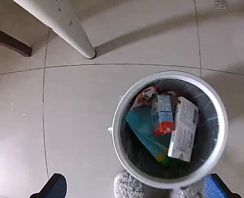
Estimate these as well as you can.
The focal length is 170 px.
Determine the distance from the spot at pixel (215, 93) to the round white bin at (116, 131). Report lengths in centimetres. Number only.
22.0
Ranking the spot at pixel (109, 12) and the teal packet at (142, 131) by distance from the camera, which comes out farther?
spot at pixel (109, 12)
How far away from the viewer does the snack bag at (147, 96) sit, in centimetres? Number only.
39.4
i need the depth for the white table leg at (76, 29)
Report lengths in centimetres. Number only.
36.6
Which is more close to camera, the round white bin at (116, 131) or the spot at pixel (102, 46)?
round white bin at (116, 131)
